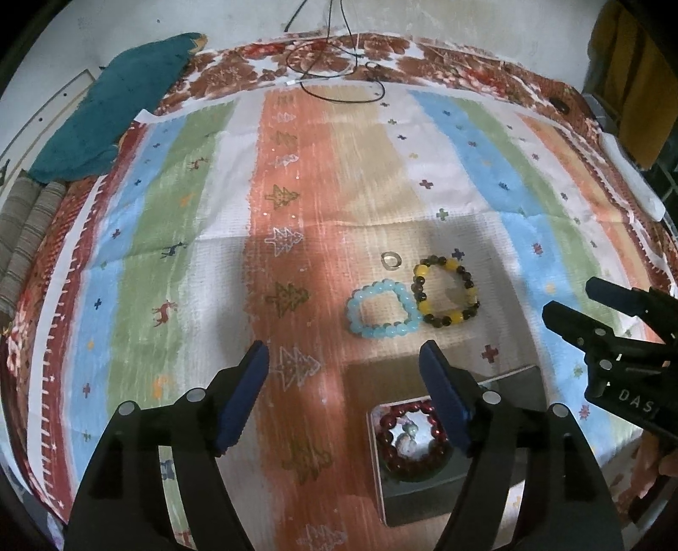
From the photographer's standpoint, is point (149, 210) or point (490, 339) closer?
point (490, 339)

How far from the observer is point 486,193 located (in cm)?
32.6

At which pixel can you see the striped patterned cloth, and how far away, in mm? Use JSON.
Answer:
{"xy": [212, 212], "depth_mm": 288}

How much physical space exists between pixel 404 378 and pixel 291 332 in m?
0.110

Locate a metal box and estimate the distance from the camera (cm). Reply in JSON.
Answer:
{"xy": [418, 488], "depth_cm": 16.6}

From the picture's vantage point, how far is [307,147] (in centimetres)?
35.0

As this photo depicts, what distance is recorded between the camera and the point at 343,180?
0.321m

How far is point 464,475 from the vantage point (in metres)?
0.170

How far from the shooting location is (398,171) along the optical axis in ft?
1.098

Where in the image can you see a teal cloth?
(115, 106)

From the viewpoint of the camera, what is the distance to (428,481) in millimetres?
169

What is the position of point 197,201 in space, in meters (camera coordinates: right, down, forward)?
(-0.196, -0.105, 0.298)

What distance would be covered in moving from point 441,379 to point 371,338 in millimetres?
144

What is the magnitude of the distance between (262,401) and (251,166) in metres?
0.299

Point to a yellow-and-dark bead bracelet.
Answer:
[447, 293]

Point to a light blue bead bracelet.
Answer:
[384,310]

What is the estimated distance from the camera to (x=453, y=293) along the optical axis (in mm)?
256

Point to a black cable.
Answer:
[339,81]

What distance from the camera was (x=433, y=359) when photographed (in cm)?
10.0

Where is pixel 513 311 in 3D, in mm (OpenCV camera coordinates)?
(188, 35, 244)

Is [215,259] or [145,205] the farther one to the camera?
[145,205]

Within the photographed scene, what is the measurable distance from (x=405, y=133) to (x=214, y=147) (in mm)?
319

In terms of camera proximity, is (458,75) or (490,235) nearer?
(490,235)
